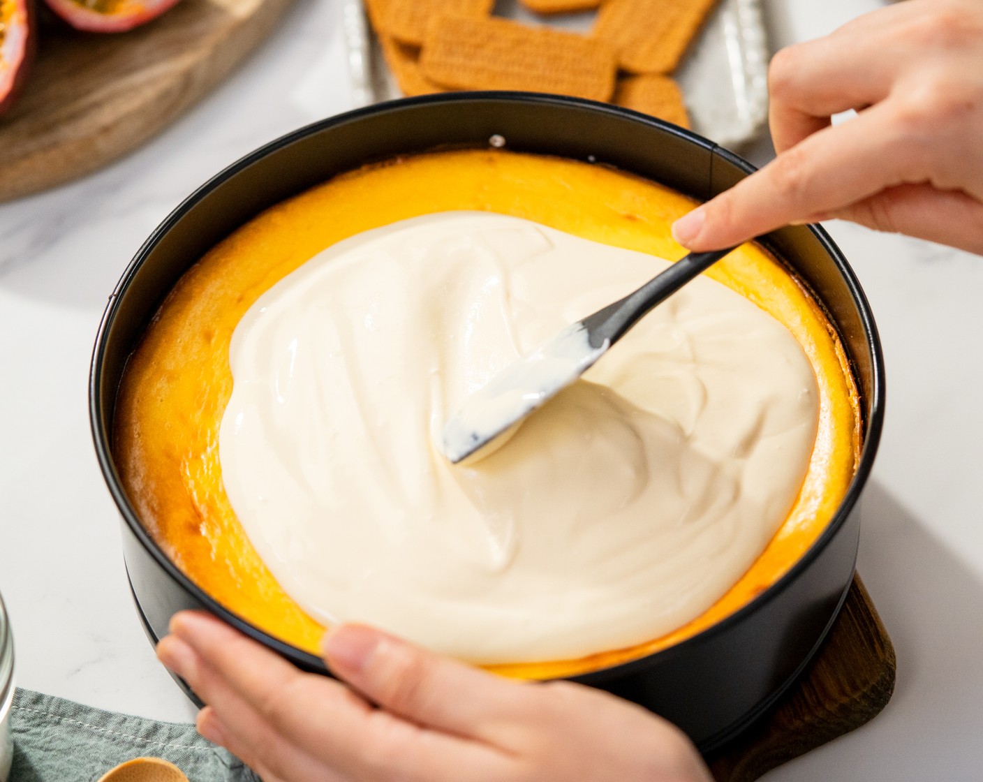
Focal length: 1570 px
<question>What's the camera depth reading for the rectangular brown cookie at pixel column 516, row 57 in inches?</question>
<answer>roughly 21.6 in</answer>
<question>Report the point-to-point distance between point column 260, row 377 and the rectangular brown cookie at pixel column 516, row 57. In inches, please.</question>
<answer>roughly 7.4 in</answer>
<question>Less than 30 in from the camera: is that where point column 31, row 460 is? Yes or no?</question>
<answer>yes</answer>
